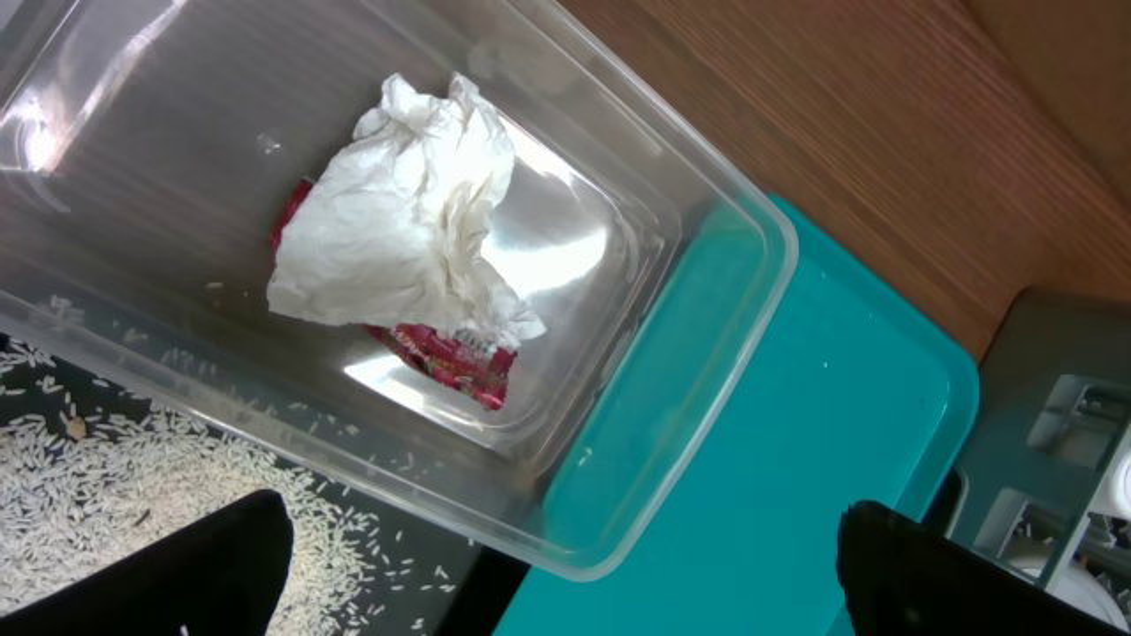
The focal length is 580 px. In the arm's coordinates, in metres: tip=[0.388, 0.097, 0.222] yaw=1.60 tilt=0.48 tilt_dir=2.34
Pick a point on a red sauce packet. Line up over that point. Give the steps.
Red sauce packet: at (456, 361)
Going straight down, the gripper lands at: (426, 340)
Offset right in the image ≈ 0.015 m
Offset up in the image ≈ -0.011 m
Image right, in the arm's axes = (cos(yaw), sin(yaw)) = (cos(1.60), sin(1.60)) = (-0.029, 1.000)
Image up, in the arm's axes = (-sin(yaw), cos(yaw)) = (-1.000, -0.029)
Move = offset right · image right + offset up · image up = 0.015 · (-0.029, 1.000) + (-0.011) · (-1.000, -0.029) = (0.011, 0.015) m
Goal = tip + move = (0.388, 0.097) + (0.011, 0.015) = (0.399, 0.112) m
Distance to move = √(0.011² + 0.015²) = 0.019 m
Already lined up (within 0.02 m)? 0.019 < 0.02, so yes
